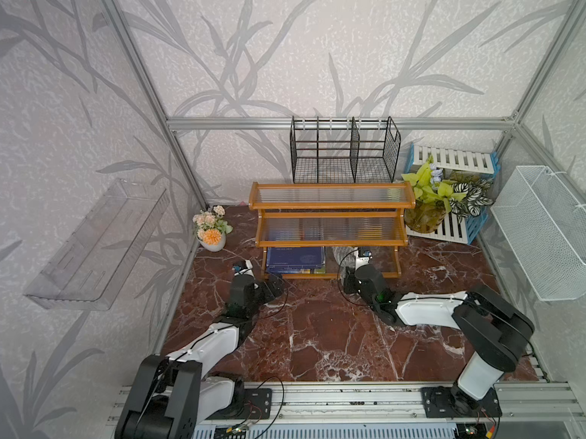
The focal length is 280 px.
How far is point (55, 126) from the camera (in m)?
0.594
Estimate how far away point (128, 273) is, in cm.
64.4
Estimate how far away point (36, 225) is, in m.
0.558
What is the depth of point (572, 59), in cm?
76.2
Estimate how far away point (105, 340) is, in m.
0.726
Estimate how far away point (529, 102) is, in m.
0.892
